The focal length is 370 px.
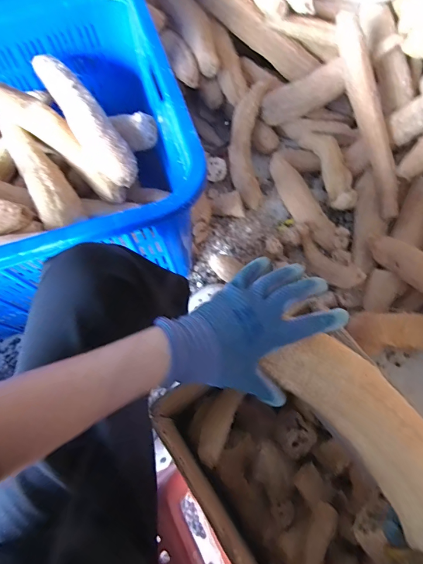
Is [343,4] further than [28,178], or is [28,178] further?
[343,4]

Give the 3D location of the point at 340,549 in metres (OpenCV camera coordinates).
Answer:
(0.180, 0.372, 0.517)

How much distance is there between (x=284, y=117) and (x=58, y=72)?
551mm

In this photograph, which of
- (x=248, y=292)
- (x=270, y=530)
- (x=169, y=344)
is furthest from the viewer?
(x=270, y=530)

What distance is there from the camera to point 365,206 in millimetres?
879

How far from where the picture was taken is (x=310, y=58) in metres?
0.96

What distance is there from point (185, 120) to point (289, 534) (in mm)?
630

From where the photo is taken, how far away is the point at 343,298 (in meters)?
0.85

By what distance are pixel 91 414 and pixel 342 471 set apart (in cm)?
39.9

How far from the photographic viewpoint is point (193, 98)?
1001 mm

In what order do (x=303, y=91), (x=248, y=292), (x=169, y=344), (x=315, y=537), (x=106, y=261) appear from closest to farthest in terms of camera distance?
1. (x=169, y=344)
2. (x=248, y=292)
3. (x=106, y=261)
4. (x=315, y=537)
5. (x=303, y=91)

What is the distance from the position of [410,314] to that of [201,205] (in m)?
0.51

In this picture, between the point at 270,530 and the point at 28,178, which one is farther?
the point at 28,178

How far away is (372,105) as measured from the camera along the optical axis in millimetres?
792

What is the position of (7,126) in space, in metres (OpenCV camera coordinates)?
(-0.433, -0.331, 0.787)

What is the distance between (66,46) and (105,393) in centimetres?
81.5

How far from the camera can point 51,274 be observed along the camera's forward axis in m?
0.42

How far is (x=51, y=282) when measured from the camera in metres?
0.41

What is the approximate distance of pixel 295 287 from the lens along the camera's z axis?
0.36m

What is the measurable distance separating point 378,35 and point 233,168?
466 millimetres

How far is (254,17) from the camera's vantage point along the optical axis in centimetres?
92.8

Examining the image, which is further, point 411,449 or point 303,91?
point 303,91

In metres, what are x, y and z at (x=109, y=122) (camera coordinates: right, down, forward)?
(-0.202, -0.316, 0.725)
